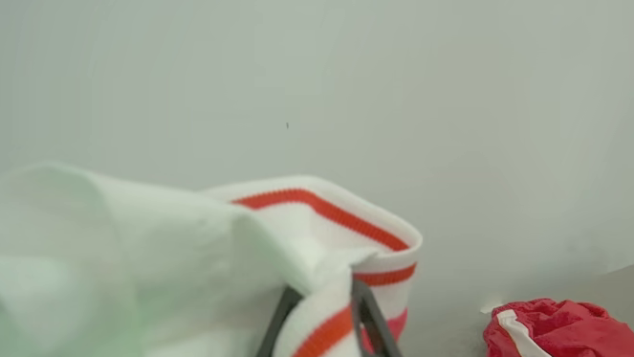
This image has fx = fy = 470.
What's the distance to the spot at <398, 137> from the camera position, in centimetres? Approx. 81.8 cm.
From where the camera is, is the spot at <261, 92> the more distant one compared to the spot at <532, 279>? No.
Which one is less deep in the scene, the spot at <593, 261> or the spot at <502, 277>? The spot at <502, 277>.
